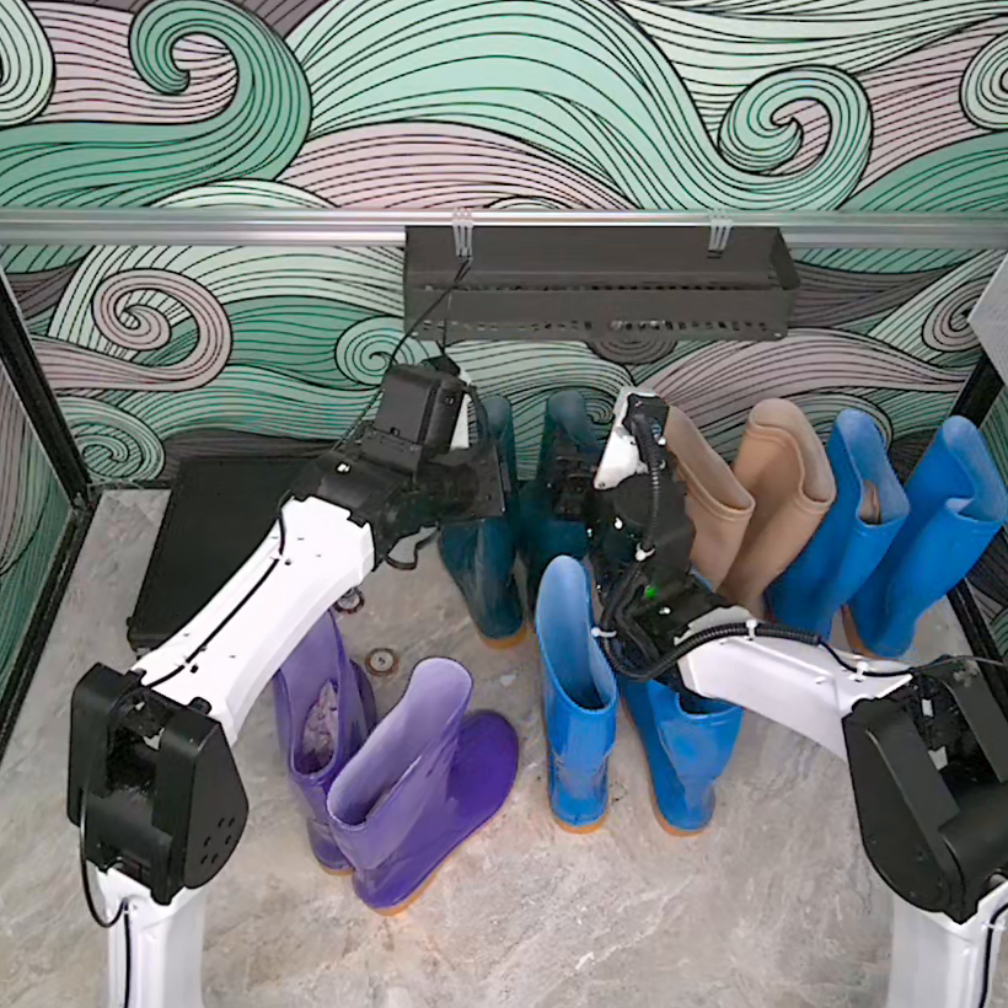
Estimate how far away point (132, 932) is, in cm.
56.9
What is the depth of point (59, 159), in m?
0.936
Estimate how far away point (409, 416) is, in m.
0.668
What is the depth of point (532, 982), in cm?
82.6
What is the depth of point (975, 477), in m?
0.873
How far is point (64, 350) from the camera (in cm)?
111.3
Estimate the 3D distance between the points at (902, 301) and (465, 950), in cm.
88.5
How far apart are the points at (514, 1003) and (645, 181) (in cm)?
83.3
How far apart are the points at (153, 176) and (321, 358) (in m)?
0.278
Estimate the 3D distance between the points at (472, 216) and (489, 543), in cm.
36.3
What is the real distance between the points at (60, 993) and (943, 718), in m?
0.775
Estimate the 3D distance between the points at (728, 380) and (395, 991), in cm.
82.5
